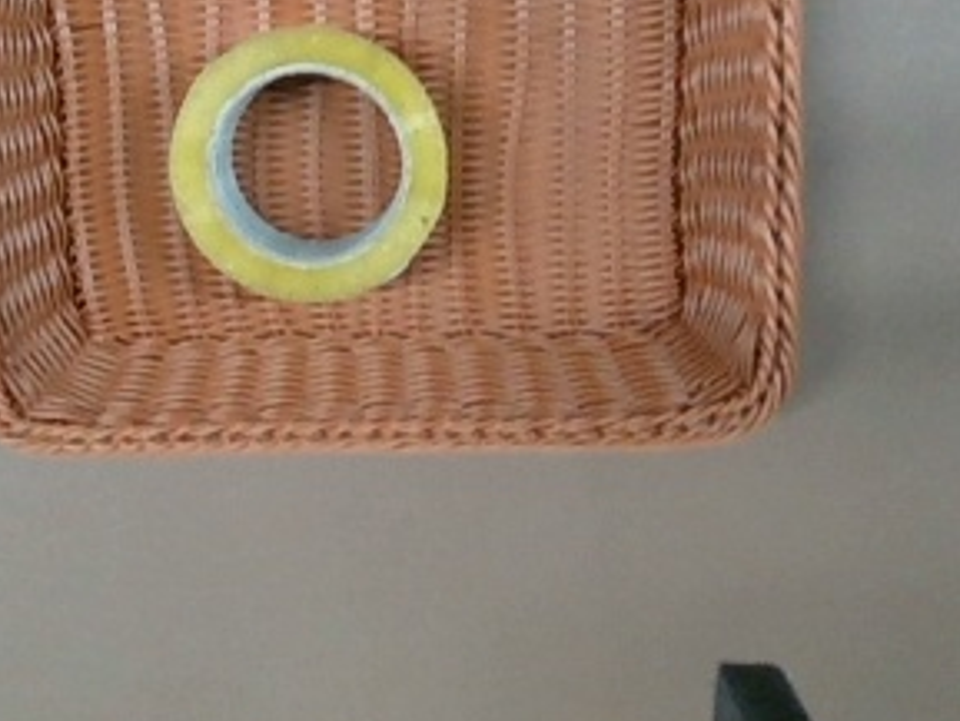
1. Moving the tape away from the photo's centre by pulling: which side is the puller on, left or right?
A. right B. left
B
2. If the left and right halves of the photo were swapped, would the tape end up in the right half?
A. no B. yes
B
